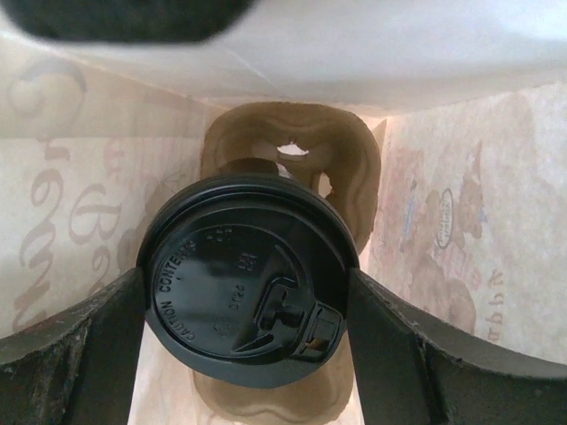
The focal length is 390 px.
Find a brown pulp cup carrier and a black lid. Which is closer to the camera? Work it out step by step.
Brown pulp cup carrier: pixel (248, 134), depth: about 19.6 cm
Black lid: pixel (248, 255), depth: about 13.8 cm
Depths: 13.8 < 19.6
Answer: black lid
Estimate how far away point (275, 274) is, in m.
0.139
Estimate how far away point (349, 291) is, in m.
0.136
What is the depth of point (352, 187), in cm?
19.1
